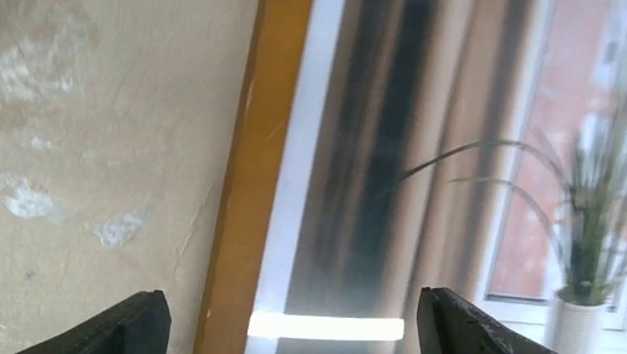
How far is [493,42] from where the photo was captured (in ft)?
0.892

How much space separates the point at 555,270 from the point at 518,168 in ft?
0.221

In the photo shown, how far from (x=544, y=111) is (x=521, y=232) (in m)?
0.067

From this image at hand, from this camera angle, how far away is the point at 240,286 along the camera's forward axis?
0.774ft

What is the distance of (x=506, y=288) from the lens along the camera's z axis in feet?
0.958

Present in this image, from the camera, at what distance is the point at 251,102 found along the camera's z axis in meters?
0.231

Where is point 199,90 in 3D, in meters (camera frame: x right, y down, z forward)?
(-0.050, -0.038, 0.237)

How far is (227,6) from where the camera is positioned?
237 millimetres

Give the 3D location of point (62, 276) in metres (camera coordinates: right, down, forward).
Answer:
(-0.107, 0.043, 0.227)

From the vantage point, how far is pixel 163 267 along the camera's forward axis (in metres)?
0.240

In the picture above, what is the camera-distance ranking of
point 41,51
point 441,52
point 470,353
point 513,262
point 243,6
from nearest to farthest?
1. point 470,353
2. point 41,51
3. point 243,6
4. point 441,52
5. point 513,262

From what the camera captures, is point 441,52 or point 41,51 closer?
point 41,51

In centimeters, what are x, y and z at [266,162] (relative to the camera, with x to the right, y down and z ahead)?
(-2.0, -0.6, 23.5)

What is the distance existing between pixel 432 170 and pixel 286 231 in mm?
80

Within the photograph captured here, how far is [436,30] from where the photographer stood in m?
0.261

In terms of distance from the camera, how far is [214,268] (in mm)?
235

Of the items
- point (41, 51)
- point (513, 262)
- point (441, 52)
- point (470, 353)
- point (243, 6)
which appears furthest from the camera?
point (513, 262)

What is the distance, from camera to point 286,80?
235mm

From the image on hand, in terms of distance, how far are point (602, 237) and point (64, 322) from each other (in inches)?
11.50

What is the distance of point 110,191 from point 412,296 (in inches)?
6.08

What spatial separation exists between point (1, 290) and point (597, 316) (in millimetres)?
320

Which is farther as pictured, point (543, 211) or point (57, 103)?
point (543, 211)
